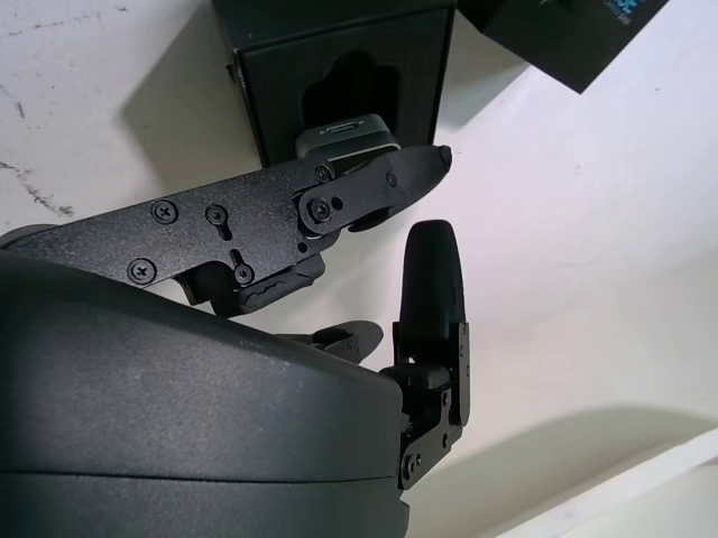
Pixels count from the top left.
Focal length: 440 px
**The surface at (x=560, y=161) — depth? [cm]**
35.8cm.

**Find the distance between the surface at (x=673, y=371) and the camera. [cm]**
91.5cm.

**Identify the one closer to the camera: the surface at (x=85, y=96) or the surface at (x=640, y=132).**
The surface at (x=85, y=96).

